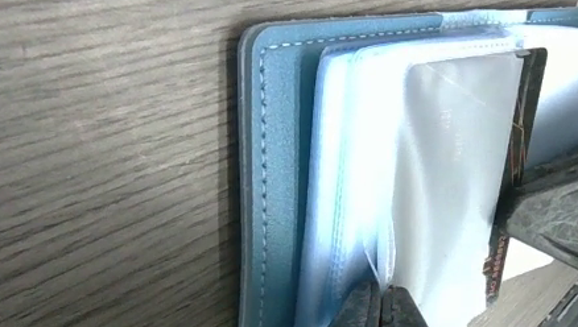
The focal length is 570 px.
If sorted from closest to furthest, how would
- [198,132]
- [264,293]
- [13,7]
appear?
[13,7] < [198,132] < [264,293]

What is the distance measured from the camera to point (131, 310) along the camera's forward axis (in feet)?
0.34

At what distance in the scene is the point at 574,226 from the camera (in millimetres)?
160

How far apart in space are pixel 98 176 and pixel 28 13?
0.080ft

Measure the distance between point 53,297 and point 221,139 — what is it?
37 millimetres

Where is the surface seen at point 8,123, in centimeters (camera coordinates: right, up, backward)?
(-3.6, 0.5, -8.2)

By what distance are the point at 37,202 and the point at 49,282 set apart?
0.044 feet

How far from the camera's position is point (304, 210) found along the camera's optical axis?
0.12 meters

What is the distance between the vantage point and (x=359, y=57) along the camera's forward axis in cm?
11.7

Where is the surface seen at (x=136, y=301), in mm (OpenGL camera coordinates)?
(-26, -24, -104)

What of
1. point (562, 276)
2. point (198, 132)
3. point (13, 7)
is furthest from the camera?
point (562, 276)

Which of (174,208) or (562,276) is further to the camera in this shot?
(562,276)

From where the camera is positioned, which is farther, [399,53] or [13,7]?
[399,53]

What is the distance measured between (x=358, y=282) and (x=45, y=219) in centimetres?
7.5

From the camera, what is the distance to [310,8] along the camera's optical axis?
0.11 m

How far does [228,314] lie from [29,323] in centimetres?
4.1

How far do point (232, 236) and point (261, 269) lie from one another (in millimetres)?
10

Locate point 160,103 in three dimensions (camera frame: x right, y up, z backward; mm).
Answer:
(-20, 9, -96)

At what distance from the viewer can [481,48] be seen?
0.14m

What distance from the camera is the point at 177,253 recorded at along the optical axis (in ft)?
0.35

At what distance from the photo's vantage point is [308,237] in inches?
4.90

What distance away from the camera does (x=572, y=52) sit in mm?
173
